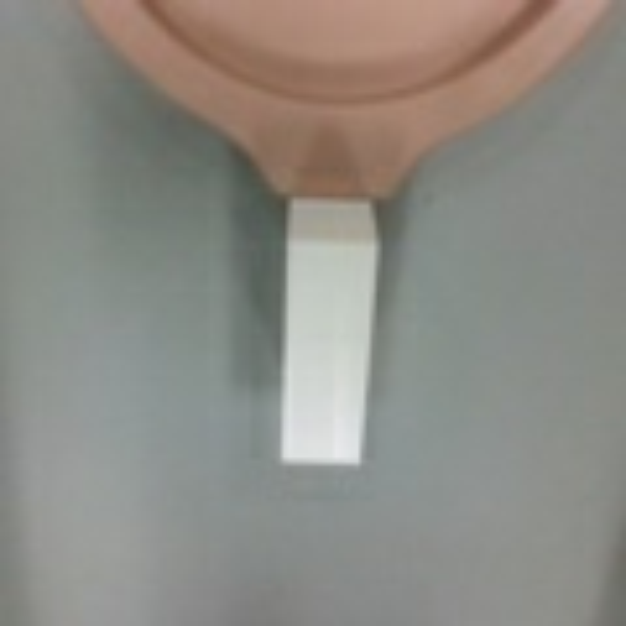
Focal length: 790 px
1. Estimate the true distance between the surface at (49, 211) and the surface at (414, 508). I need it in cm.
13.8 centimetres
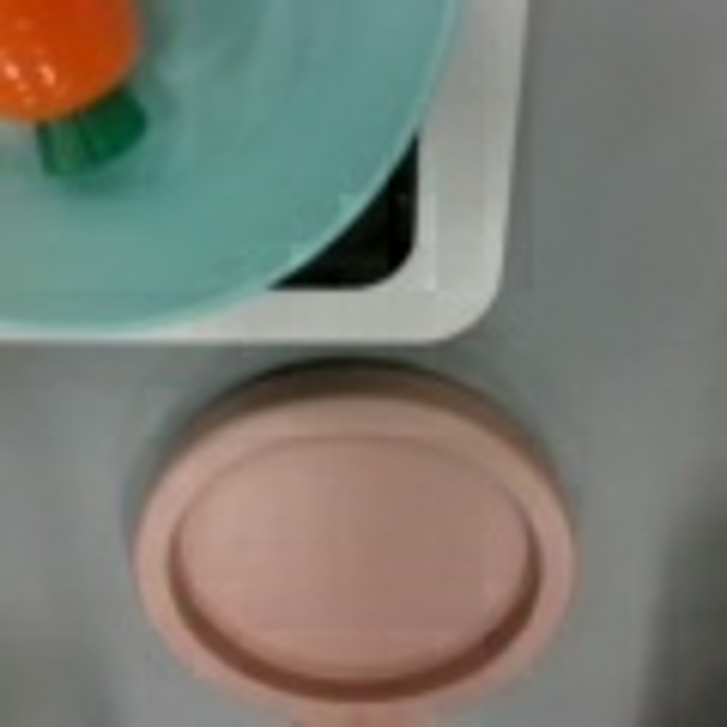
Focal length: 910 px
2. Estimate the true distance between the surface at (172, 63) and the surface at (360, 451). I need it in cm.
12.1 centimetres
